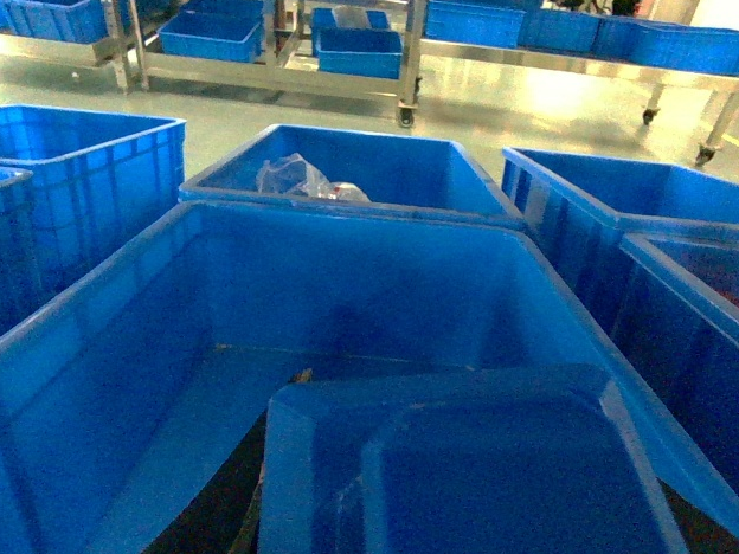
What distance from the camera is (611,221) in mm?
487

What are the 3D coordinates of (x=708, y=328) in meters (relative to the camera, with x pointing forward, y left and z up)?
(0.345, -0.252, -0.038)

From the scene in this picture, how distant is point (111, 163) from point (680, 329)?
686 mm

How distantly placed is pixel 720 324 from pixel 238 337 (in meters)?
0.422

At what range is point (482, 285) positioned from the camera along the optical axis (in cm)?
46.7

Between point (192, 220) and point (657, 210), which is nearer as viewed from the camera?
point (192, 220)

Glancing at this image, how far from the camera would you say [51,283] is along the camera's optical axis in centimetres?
55.4

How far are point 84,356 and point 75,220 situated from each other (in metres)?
0.380

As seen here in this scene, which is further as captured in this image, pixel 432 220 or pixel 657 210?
pixel 657 210

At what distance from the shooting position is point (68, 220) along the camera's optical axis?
22.42 inches

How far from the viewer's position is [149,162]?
2.515 ft

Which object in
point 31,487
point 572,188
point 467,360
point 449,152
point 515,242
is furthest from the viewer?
point 449,152

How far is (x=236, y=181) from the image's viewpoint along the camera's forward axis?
61.6cm

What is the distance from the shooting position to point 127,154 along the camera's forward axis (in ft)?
2.256

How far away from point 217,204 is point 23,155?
0.700 metres

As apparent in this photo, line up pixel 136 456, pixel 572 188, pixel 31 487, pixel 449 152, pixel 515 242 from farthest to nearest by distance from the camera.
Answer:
pixel 449 152
pixel 572 188
pixel 515 242
pixel 136 456
pixel 31 487

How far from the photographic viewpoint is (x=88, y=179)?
1.964 feet

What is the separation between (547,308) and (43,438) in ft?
1.058

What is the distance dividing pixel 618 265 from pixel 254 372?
0.382m

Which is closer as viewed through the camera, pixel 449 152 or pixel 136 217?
pixel 136 217

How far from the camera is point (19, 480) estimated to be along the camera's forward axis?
231 millimetres

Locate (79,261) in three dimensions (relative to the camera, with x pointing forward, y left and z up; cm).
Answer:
(59.9, 36.1, 2.0)

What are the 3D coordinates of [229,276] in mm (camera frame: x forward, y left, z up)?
(474, 138, 1)
